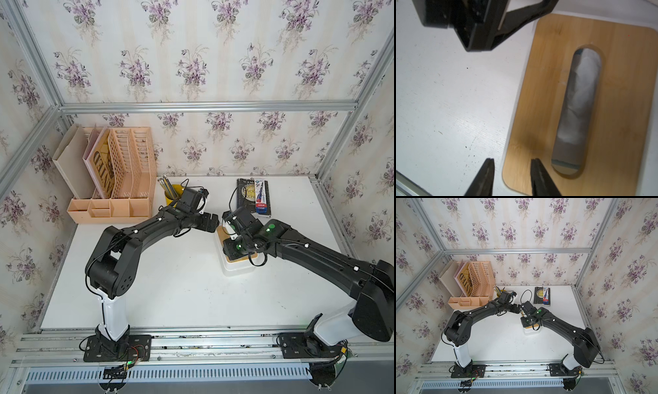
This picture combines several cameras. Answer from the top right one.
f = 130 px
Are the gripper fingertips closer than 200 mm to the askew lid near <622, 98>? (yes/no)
Yes.
